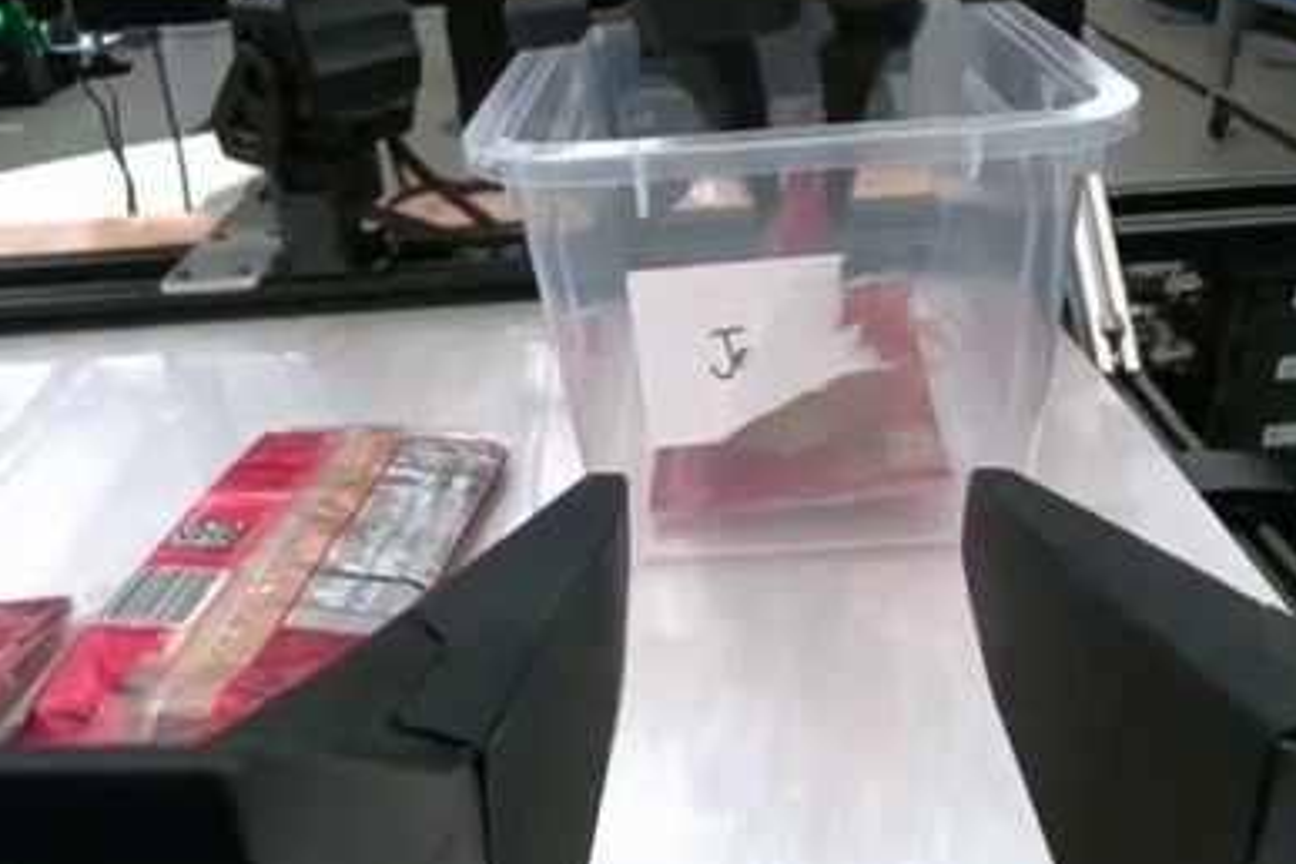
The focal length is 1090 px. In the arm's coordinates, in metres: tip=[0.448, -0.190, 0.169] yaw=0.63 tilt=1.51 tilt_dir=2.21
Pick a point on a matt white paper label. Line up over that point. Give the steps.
Matt white paper label: at (738, 346)
Going straight down, the gripper lands: below the image
Offset right in the image ≈ -0.003 m
Offset up in the image ≈ 0.194 m
Image right, in the arm's axes = (cos(yaw), sin(yaw)) = (cos(0.63), sin(0.63)) = (0.808, 0.589)
Image up, in the arm's axes = (-sin(yaw), cos(yaw)) = (-0.589, 0.808)
Move = offset right × image right + offset up × image up = -0.003 × (0.808, 0.589) + 0.194 × (-0.589, 0.808) = (-0.117, 0.155) m
New position = tip + move = (0.448, -0.190) + (-0.117, 0.155) = (0.331, -0.035) m
Length of the move = √((-0.117)² + 0.155²) = 0.194 m
Lined up to begin with (within 0.02 m)? 0.194 ≥ 0.02, so no
